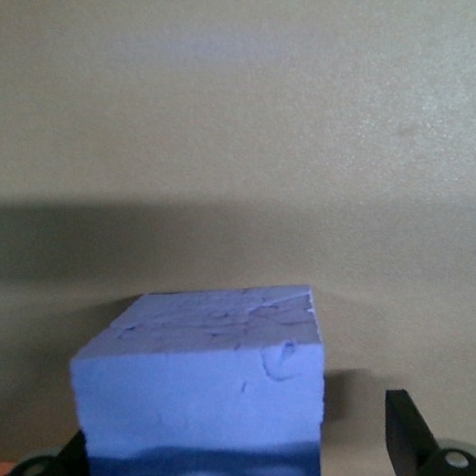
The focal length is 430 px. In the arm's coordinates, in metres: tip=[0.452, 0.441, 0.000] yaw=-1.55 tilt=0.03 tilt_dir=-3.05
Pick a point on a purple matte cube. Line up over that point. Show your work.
Purple matte cube: at (205, 383)
Where the gripper would land: (261, 396)
Error right in the image ≈ -0.009 m
Error up in the image ≈ 0.034 m
Image right, in the arm's axes = (cos(yaw), sin(yaw)) = (cos(-1.55), sin(-1.55)) = (0.021, -1.000)
Image up, in the arm's axes = (-sin(yaw), cos(yaw)) = (1.000, 0.021)
Move = error right × image right + error up × image up = -0.009 × (0.021, -1.000) + 0.034 × (1.000, 0.021) = (0.034, 0.010) m
Target = tip + move = (0.452, 0.441) + (0.034, 0.010) = (0.486, 0.451) m
Distance to move = √(0.034² + 0.010²) = 0.035 m
Lined up before the move (within 0.02 m)? 0.035 ≥ 0.02, so no
